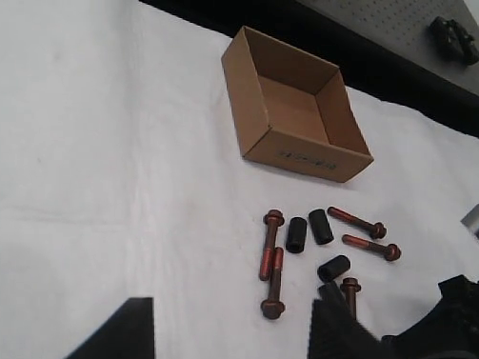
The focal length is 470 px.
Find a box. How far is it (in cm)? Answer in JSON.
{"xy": [296, 118], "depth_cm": 57.4}
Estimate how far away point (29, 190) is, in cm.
34.5
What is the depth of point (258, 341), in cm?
38.2
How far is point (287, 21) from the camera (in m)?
0.62
